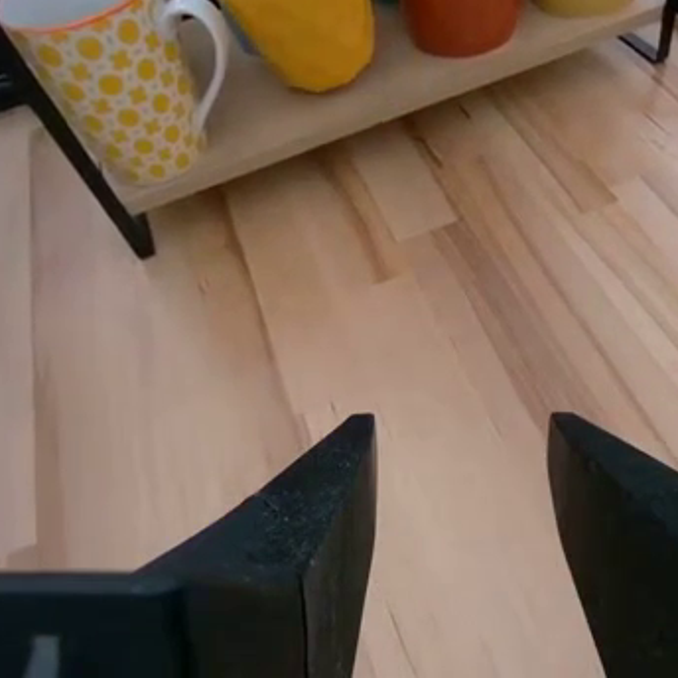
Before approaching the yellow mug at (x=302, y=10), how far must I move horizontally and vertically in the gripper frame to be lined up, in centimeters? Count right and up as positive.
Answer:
[-7.0, 9.5]
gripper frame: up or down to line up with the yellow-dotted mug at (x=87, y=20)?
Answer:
up
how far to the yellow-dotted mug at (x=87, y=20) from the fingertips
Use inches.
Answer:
12.0
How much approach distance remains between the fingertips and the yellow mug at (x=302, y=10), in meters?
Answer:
0.296
